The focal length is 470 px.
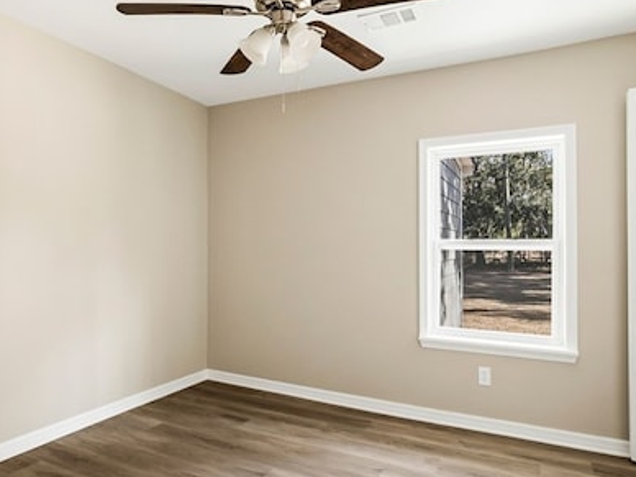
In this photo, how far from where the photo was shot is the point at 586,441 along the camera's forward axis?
317cm

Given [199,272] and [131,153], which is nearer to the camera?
[131,153]

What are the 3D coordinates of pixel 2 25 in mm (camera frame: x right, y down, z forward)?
(-1917, -1289, 2779)

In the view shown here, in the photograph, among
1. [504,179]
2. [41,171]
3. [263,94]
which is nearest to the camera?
[41,171]

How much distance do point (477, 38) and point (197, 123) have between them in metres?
2.56

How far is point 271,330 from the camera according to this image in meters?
4.28

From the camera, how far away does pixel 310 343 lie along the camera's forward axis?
13.4ft

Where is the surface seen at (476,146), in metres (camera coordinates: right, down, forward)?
(1.15, -0.67, 3.60)

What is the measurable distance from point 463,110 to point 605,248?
4.38ft

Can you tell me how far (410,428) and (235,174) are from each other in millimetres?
2674

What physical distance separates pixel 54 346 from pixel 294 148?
8.08 feet

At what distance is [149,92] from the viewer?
12.8ft

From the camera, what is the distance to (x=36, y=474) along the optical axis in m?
2.57

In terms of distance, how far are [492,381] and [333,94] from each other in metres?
2.56

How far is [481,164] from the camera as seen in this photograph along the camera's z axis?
3.71m

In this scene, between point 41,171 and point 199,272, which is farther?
point 199,272

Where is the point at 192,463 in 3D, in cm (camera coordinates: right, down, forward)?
(-77, 137, 279)

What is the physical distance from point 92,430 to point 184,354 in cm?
116

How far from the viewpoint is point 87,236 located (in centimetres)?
335

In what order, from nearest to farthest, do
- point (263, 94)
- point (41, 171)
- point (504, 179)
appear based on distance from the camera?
1. point (41, 171)
2. point (504, 179)
3. point (263, 94)

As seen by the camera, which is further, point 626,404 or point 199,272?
point 199,272

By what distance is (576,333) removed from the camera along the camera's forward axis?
324cm

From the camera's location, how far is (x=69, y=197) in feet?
10.5
